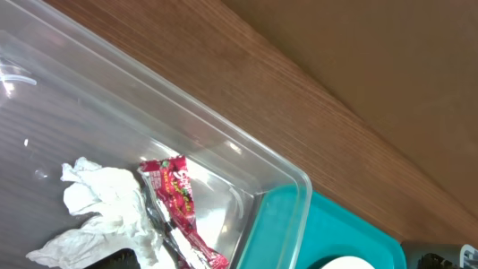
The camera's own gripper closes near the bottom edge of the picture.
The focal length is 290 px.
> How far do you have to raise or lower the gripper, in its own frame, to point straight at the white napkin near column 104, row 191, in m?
0.071m down
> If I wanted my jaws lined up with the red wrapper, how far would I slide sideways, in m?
0.113m left
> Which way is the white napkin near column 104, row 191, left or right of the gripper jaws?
Left
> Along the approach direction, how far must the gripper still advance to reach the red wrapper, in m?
0.189m
